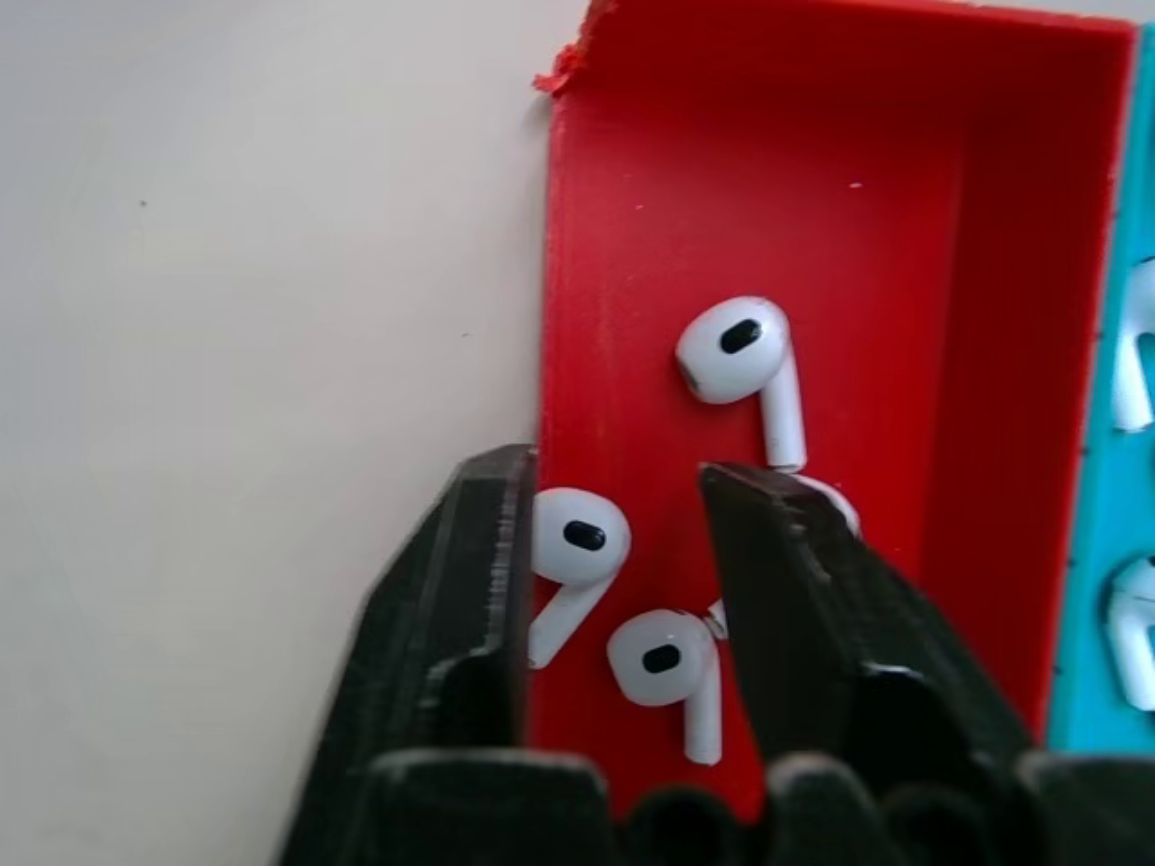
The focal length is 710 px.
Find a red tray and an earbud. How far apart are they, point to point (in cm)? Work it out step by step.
Red tray: pixel (948, 181), depth: about 12.8 cm
Earbud: pixel (663, 657), depth: about 12.1 cm
Difference in the image plane: about 9.9 cm
Depth difference = 12.8 - 12.1 = 0.7 cm
Distance = sqrt(difference in the image plane^2 + depth difference^2) = sqrt(9.9^2 + 0.7^2) = 9.9 cm
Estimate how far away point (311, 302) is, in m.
0.121
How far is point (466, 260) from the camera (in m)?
0.122
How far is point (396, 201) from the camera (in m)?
0.121
